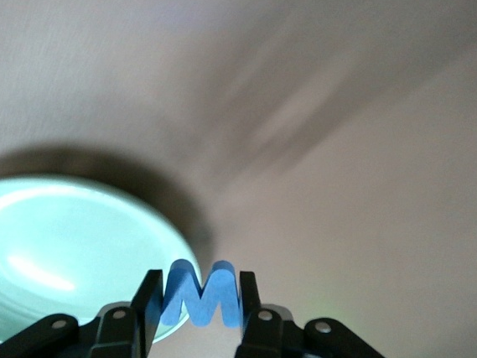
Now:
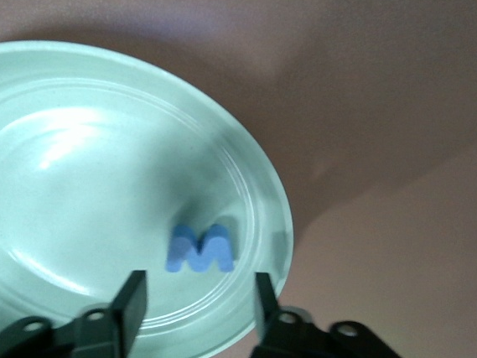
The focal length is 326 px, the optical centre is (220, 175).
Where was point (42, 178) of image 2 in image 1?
[28, 236]
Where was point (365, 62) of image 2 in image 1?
[230, 155]
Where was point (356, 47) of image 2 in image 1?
[222, 148]
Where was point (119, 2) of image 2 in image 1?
[61, 136]
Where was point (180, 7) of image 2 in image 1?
[101, 136]
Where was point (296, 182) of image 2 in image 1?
[202, 225]
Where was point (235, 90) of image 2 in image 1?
[147, 178]
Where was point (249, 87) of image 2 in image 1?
[156, 175]
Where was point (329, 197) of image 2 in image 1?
[227, 232]
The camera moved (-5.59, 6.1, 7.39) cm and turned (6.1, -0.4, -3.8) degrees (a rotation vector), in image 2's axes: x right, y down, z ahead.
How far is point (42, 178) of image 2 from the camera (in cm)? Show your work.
In image 1: (28, 236)
Lens distortion: small
Corrected for the turn = (28, 236) rotated by (-6.1, 0.4, 3.8) degrees = (22, 259)
Disparity in y = 259 − 178 = 81 px
Pixels from centre = 259 − 175 = 84 px
Depth = (focal length × move down − pixels from centre × move ahead) / disparity = (326 × 6.1 − 84 × 7.39) / 81 = (1988.6 − 620.76) / 81 = 1367.84 / 81 = 16.9 cm
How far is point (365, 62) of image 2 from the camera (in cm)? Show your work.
In image 1: (230, 155)
Lens distortion: small
Corrected for the turn = (230, 155) rotated by (-6.1, 0.4, 3.8) degrees = (232, 190)
Disparity in x = 232 − 365 = -133 px
Pixels from centre = 232 − 220 = 12 px
Depth = (focal length × move right − pixels from centre × move ahead) / disparity = (326 × (-5.59) − 12 × 7.39) / (-133) = (-1822.34 − 88.68) / (-133) = -1911.02 / (-133) = 14.4 cm
